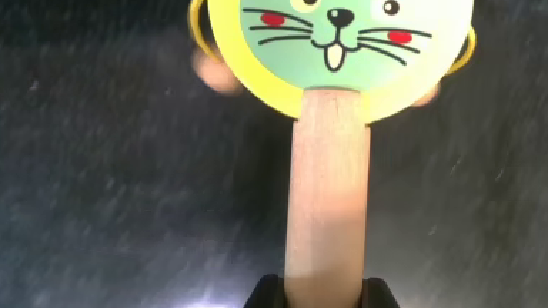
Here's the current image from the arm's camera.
**Question:** Which of the rattle toy seen at (341, 3) or pixel (475, 180) is the shorter distance from the camera?
**Answer:** Closer: the rattle toy seen at (341, 3)

**Question:** How far back from the lens is pixel (177, 52)?
**Answer:** It's 21.8 cm away.

**Question:** For this image, determine the depth of pixel (106, 304).
**Answer:** About 21.0 cm.

